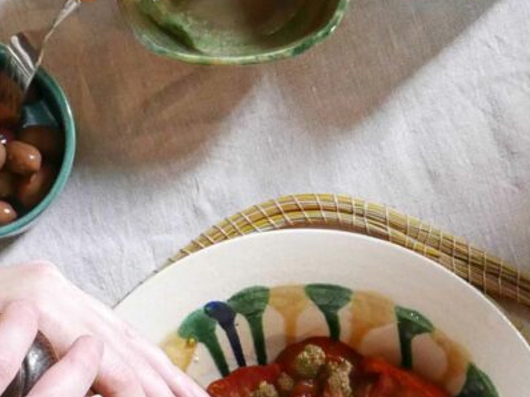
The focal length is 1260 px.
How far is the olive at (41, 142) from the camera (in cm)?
96.0
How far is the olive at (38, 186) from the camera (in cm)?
95.6
